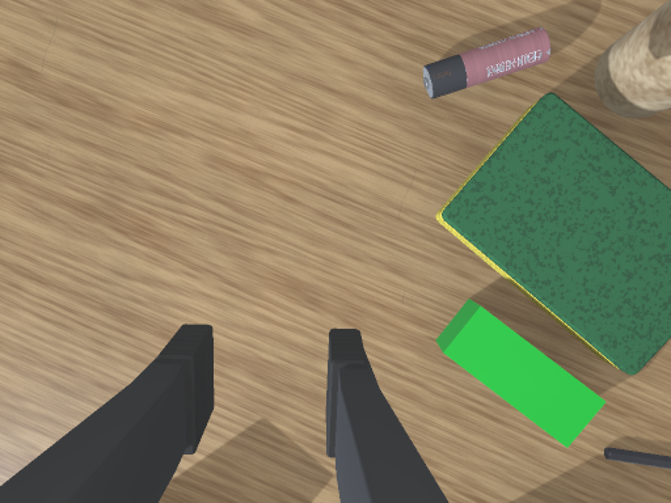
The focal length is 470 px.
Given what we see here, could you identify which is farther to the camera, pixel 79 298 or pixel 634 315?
pixel 79 298

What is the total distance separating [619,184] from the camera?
0.599 ft

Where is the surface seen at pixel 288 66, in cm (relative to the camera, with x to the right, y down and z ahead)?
(-2.1, -8.4, 21.4)

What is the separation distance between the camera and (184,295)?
0.726 feet

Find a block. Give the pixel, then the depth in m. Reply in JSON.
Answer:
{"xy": [519, 372], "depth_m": 0.190}

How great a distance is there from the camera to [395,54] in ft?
0.690

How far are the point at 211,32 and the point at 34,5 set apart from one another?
85 mm

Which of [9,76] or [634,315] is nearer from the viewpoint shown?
[634,315]

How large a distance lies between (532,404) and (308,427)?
0.322ft

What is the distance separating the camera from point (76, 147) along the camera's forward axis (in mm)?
222

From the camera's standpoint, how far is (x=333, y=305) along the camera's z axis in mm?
216

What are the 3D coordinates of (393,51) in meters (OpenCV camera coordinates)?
(0.026, -0.089, 0.210)

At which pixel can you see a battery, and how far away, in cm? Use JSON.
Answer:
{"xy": [486, 62], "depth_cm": 19.4}

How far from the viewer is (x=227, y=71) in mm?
216

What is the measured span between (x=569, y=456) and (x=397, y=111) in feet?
0.563

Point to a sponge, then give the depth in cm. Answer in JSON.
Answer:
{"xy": [573, 231], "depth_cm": 18.4}

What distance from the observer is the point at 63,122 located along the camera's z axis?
0.222 meters

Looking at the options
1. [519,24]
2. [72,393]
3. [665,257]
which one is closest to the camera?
[665,257]

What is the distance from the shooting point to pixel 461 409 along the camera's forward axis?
8.43 inches

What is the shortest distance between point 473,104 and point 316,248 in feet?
0.309
